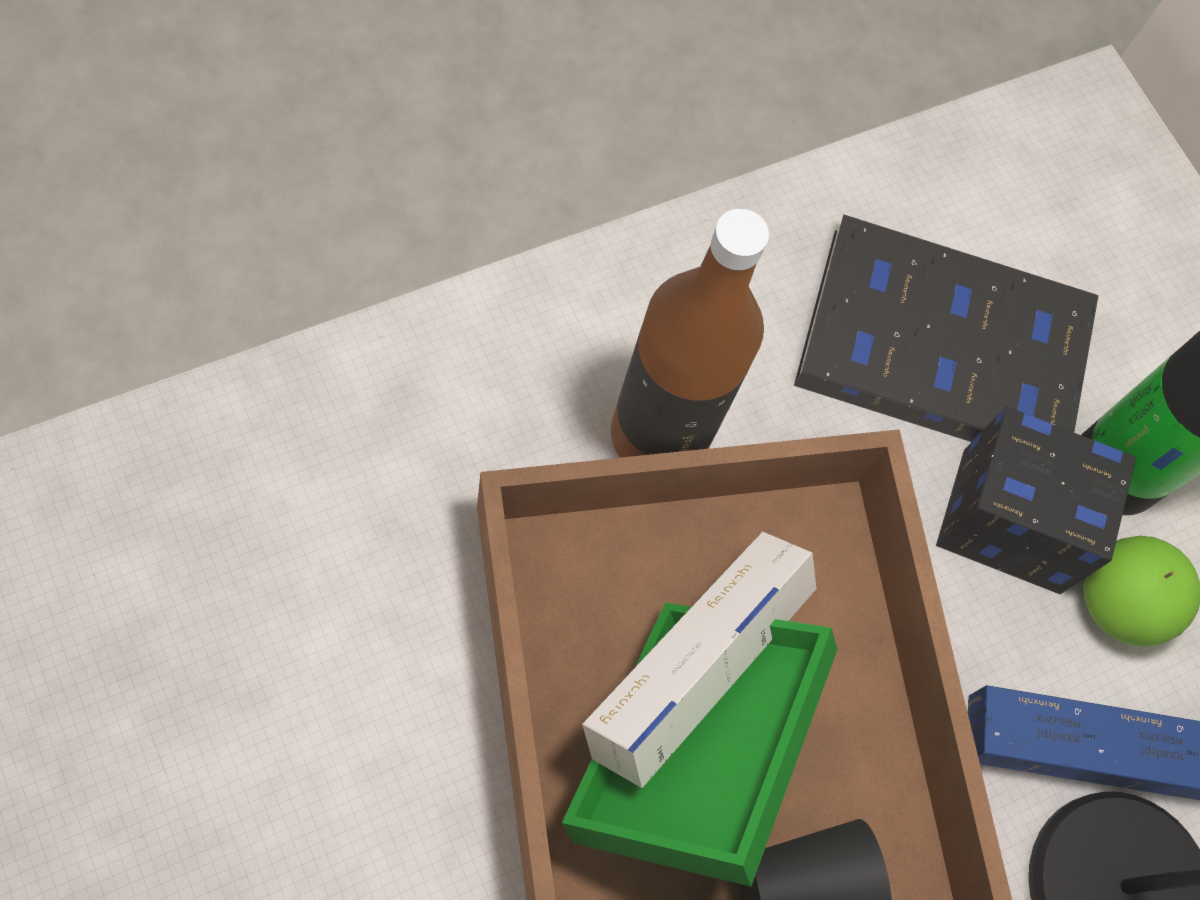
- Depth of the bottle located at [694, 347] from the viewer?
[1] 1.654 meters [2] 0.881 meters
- 2
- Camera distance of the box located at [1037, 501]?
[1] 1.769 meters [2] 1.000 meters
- 2
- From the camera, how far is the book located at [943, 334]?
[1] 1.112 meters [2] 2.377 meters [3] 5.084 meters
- 1
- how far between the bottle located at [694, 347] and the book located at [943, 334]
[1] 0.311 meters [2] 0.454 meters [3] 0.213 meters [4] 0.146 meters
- 1
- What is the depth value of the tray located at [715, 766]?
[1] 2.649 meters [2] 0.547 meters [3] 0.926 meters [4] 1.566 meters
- 3
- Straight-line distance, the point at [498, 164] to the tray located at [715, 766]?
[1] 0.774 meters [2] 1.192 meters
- 2
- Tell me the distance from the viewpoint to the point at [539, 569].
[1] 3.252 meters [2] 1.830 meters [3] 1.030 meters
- 3
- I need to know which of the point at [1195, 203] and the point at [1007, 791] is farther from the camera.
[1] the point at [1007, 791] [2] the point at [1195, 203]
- 2
